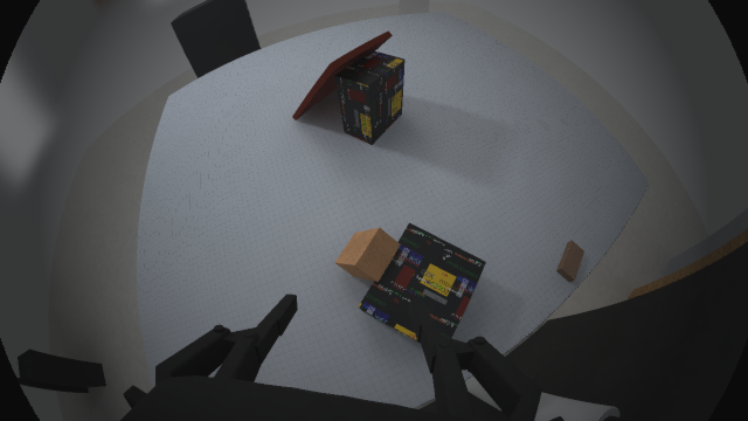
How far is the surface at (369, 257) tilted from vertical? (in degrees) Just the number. 58
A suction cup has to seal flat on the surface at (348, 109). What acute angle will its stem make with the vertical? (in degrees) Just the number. 90
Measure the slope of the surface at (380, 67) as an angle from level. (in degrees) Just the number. 1
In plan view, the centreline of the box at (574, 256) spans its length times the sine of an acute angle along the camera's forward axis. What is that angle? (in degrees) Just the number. 48
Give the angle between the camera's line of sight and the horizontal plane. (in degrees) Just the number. 62
